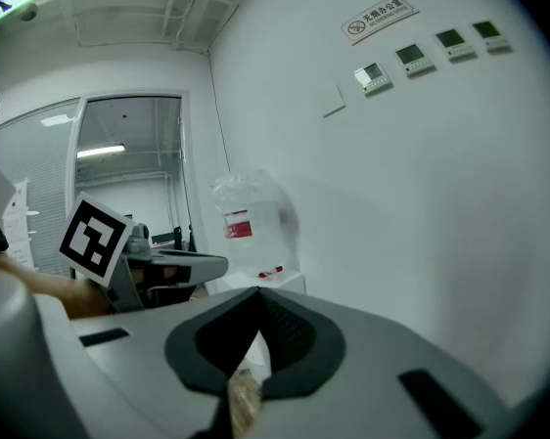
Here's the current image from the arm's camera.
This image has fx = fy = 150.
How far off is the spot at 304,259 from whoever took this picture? 23.6 in
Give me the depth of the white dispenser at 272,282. 21.5 in
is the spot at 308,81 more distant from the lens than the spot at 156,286 Yes
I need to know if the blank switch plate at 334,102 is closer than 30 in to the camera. Yes
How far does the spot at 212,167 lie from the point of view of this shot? 41.6 in
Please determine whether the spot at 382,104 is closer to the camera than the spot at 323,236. Yes
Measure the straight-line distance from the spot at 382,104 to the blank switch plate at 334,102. 5.8 in
